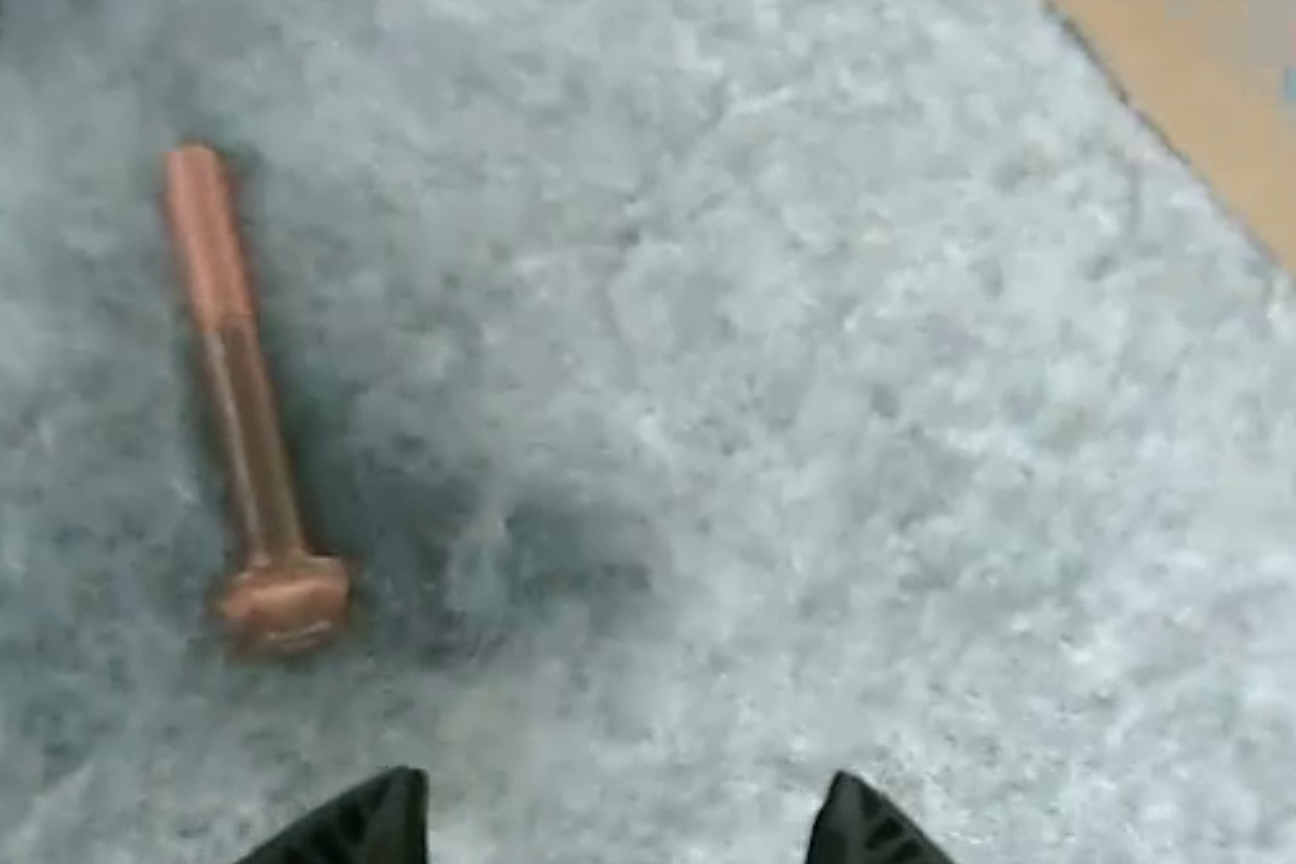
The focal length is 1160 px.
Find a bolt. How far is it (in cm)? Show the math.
Position in the image: (243, 397)
Edge pixels: (228, 168), (291, 652)
Size in pixels = sqrt((291 - 228)^2 + (652 - 168)^2) = 488 px
Physical size: about 6.7 cm
Distance from the camera = focal length * physical size / size in pixels = 1160 * 6.7 / 488 = 15.9 cm
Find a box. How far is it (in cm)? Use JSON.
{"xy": [1230, 60], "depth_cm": 18.0}
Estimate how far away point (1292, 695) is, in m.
0.169
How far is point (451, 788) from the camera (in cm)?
15.5
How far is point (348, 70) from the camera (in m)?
0.164
